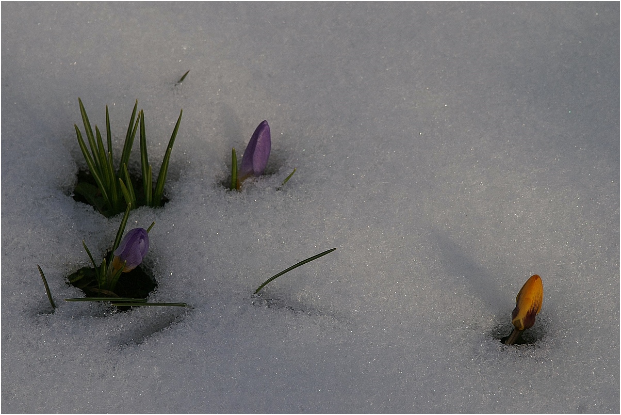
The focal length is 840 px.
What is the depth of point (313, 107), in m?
0.521
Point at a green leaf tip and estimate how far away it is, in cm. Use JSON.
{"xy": [293, 268], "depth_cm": 45.0}
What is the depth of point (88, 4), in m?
0.554
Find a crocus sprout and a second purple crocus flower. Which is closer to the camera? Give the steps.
Crocus sprout: pixel (526, 307), depth ≈ 42.5 cm
Second purple crocus flower: pixel (256, 153), depth ≈ 47.1 cm
Comparison: 42.5 < 47.1
Answer: crocus sprout
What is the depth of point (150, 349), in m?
0.435
